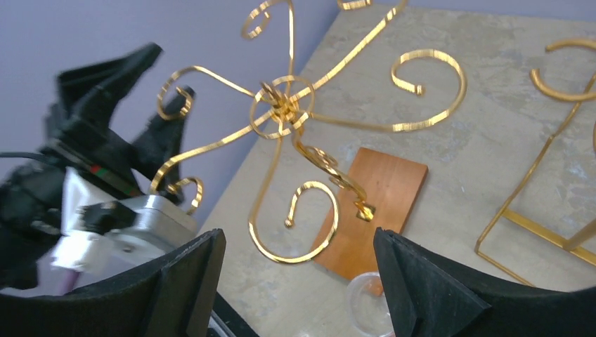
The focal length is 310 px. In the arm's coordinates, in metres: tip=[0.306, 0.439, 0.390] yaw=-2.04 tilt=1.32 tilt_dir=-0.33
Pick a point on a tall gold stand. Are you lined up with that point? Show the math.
Tall gold stand: pixel (570, 245)
Going straight down, the gripper lands at: (420, 291)
Offset right in the picture ≈ 0.170 m
Offset up in the picture ≈ 0.034 m
Picture right, in the arm's axes = (cos(yaw), sin(yaw)) = (cos(-2.04), sin(-2.04)) = (-0.452, -0.892)
Picture up, in the arm's axes = (-sin(yaw), cos(yaw)) = (0.892, -0.452)
Move = offset right × picture right + offset up × picture up = 0.170 × (-0.452, -0.892) + 0.034 × (0.892, -0.452) = (-0.047, -0.167) m
New position = tip + move = (0.306, 0.439) + (-0.047, -0.167) = (0.259, 0.272) m
Distance to move = √((-0.047)² + (-0.167)²) = 0.173 m
Lined up (within 0.02 m)? 0.173 ≥ 0.02, so no
